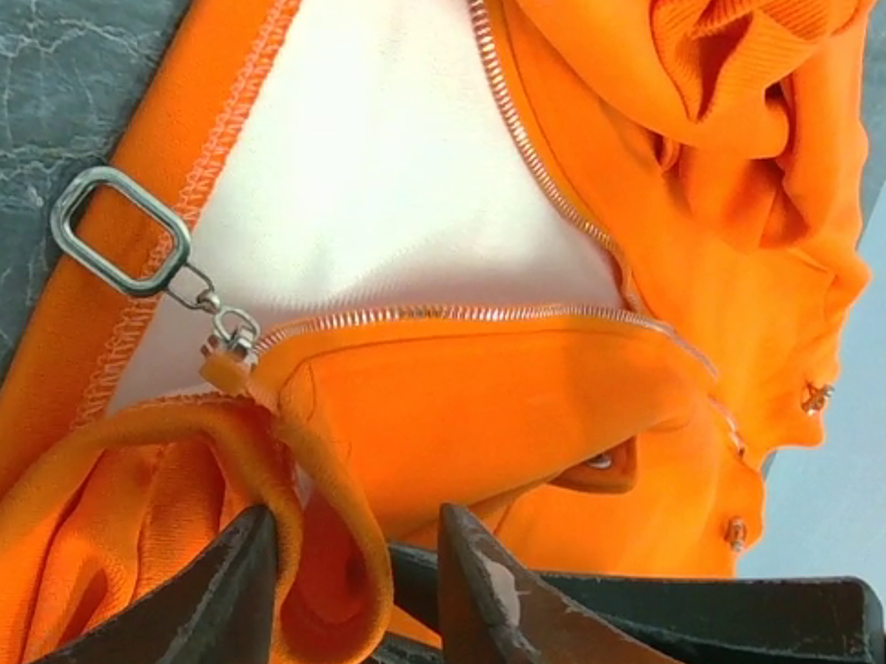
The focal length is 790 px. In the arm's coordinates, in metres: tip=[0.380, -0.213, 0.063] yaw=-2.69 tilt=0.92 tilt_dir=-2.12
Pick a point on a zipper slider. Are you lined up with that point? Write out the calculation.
Zipper slider: pixel (229, 364)
Where the gripper would land, going straight down: (339, 519)
Offset right in the image ~ -0.003 m
Offset up in the image ~ 0.026 m
Image right, in the arm's axes = (cos(yaw), sin(yaw)) = (cos(-2.69), sin(-2.69)) = (-0.900, -0.436)
Image up, in the arm's axes = (-sin(yaw), cos(yaw)) = (0.436, -0.900)
Move = offset right * image right + offset up * image up = -0.003 * (-0.900, -0.436) + 0.026 * (0.436, -0.900) = (0.014, -0.022) m
Target = tip + move = (0.380, -0.213) + (0.014, -0.022) = (0.394, -0.235) m
Length of the move = sqrt(0.014**2 + (-0.022)**2) = 0.026 m
Lined up (within 0.02 m)? 0.026 >= 0.02, so no
